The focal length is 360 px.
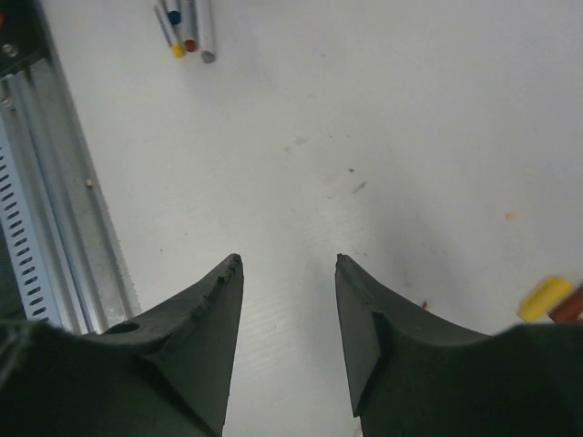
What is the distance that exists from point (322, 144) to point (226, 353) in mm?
235

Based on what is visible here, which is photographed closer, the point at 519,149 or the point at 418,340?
the point at 418,340

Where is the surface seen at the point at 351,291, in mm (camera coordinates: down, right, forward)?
(22, 18, 108)

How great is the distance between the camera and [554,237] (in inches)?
10.62

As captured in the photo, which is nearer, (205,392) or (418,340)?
(418,340)

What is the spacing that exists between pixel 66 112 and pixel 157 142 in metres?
0.117

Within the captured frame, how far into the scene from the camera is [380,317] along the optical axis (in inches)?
3.27

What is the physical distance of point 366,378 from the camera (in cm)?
8.8

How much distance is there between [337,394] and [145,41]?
0.384 metres

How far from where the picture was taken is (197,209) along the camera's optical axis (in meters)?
0.331

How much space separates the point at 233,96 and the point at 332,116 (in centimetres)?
9.7

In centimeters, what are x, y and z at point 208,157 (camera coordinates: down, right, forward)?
(-5.9, -8.0, 33.4)

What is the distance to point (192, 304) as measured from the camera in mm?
91

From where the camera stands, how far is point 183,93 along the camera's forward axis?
34.6 cm

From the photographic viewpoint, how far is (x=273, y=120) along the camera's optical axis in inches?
12.78

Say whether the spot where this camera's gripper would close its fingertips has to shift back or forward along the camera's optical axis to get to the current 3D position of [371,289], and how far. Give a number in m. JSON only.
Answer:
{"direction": "back", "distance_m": 0.046}

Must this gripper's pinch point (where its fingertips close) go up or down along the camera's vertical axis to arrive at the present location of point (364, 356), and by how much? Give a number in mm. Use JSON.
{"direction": "down", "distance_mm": 17}

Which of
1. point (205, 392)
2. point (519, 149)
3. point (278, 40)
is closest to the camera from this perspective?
point (205, 392)

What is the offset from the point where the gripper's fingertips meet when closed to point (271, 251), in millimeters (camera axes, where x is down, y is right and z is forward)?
(9, -18, 164)

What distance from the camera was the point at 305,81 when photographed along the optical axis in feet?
1.056

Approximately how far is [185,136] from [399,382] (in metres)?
0.324

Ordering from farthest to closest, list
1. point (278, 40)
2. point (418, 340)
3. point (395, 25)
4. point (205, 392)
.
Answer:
point (278, 40)
point (395, 25)
point (205, 392)
point (418, 340)

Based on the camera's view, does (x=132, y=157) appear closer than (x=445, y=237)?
No

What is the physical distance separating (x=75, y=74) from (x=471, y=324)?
1.484ft

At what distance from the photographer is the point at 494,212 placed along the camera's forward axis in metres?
0.280

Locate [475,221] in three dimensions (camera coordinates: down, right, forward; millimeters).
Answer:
(1, 146, 282)

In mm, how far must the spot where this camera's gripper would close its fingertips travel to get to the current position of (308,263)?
158
